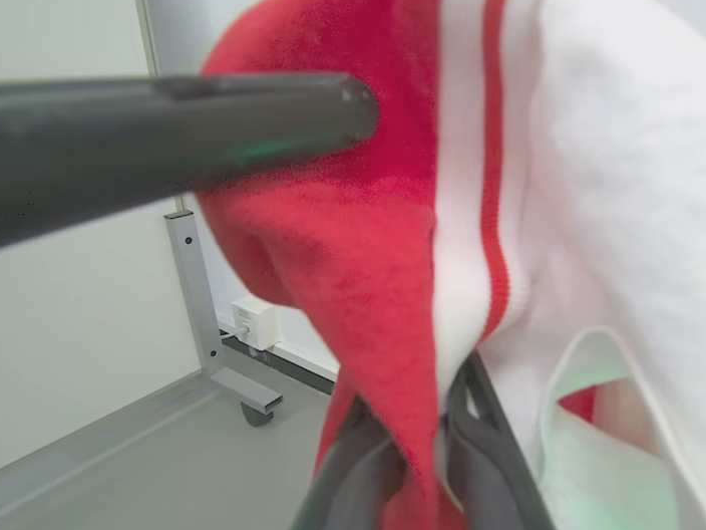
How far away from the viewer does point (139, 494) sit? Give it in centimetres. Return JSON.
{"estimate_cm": 79.8}

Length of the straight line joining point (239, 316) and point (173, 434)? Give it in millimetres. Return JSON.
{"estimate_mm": 258}

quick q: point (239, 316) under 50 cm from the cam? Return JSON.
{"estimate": false}

